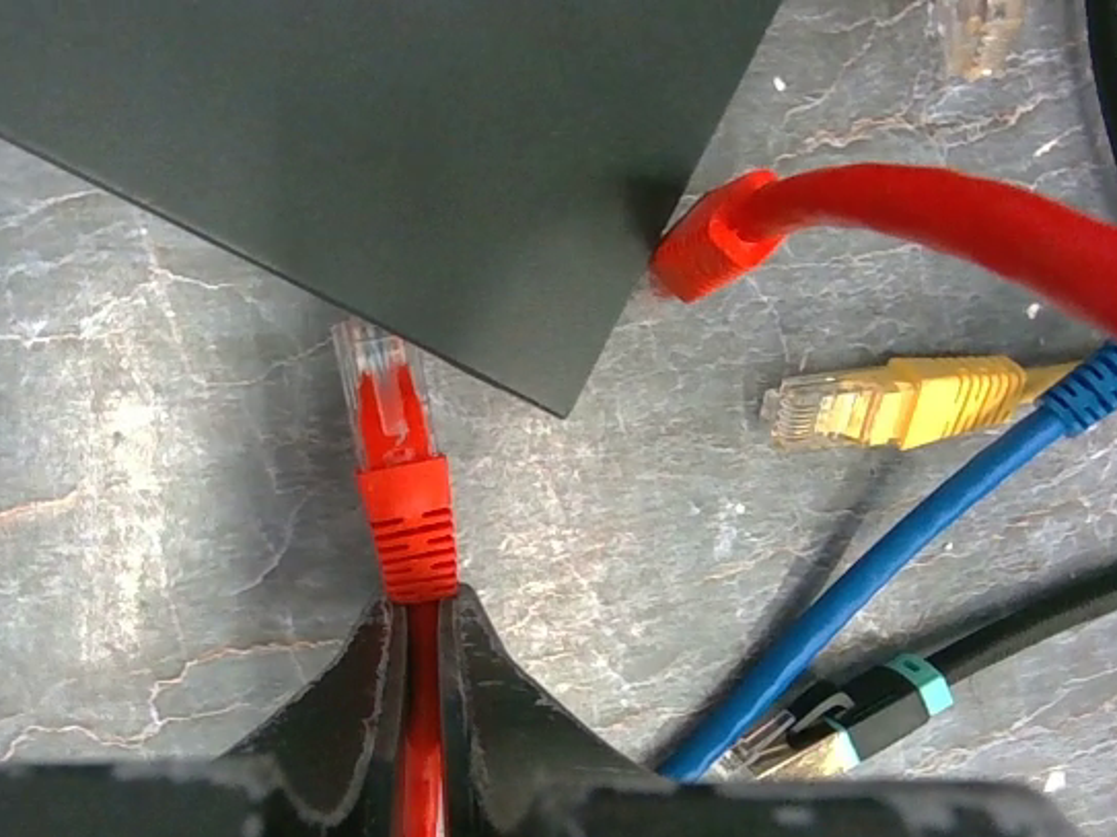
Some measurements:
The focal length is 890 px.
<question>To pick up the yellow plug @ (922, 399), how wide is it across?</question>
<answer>1.4 centimeters</answer>
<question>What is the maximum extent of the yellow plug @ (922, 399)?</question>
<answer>4.5 centimeters</answer>
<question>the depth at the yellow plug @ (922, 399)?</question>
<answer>14.5 centimeters</answer>
